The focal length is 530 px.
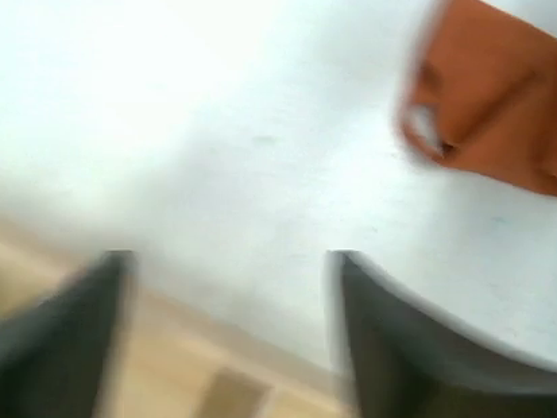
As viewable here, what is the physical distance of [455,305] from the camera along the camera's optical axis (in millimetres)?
320

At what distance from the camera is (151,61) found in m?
0.27

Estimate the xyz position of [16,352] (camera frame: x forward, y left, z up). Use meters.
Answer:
(0.081, 0.041, -0.022)

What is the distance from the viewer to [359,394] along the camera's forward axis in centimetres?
12.8

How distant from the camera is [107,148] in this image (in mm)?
273

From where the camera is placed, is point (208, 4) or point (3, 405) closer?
point (3, 405)

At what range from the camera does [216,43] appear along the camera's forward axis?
0.28 metres

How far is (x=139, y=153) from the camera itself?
27.6 cm

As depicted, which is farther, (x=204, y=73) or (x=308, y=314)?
(x=308, y=314)

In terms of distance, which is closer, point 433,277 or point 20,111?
point 20,111

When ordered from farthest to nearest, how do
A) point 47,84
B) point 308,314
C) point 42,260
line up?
point 308,314, point 47,84, point 42,260

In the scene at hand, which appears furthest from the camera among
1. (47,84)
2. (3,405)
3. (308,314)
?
(308,314)

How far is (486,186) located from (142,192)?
0.20 metres

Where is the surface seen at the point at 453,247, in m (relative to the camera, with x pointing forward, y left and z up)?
(0.317, -0.104, -0.022)

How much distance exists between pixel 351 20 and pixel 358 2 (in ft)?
0.04

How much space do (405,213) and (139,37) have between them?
0.18m

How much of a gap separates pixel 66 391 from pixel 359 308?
66 mm

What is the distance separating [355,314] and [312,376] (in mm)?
170

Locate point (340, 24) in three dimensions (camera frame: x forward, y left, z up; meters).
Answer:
(0.292, -0.035, 0.104)

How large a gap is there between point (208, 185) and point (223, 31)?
3.31 inches

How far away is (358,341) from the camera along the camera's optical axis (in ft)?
0.42

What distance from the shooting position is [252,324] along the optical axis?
0.30 m

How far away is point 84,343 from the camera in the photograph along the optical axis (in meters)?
0.11
